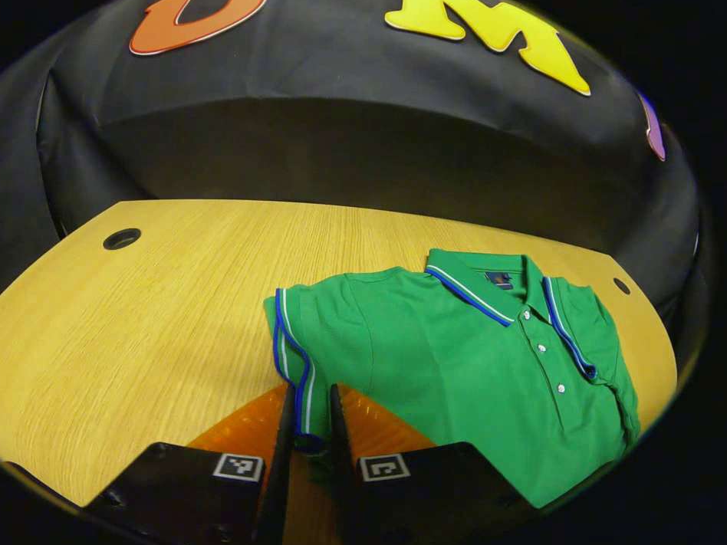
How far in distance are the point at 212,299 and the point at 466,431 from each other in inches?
8.97

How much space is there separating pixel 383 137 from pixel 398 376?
0.282 meters

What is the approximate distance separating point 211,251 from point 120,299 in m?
0.114

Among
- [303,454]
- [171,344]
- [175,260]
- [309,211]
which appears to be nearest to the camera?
[303,454]

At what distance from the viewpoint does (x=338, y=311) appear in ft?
0.613

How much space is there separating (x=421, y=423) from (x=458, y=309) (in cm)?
11.6

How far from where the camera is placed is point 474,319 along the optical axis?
0.661 ft

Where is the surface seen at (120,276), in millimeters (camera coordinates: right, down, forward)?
(-249, 3, 160)

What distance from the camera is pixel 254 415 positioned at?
0.302ft

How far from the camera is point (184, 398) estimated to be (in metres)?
0.108

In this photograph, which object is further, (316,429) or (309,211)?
(309,211)

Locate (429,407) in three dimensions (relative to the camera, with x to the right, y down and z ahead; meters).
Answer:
(0.050, 0.103, 0.141)

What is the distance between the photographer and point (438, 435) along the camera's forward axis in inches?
4.86

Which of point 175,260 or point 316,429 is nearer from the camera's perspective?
point 316,429

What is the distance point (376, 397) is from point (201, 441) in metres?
0.111

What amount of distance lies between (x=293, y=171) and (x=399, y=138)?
141mm

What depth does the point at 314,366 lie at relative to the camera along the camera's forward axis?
0.483ft

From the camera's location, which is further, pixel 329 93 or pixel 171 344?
pixel 329 93

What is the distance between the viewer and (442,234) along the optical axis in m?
0.313

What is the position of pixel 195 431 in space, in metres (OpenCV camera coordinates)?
(-0.096, 0.113, 0.093)

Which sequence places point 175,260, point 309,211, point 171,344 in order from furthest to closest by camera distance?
point 309,211
point 175,260
point 171,344

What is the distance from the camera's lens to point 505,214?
0.348m

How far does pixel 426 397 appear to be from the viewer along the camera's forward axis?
0.480ft
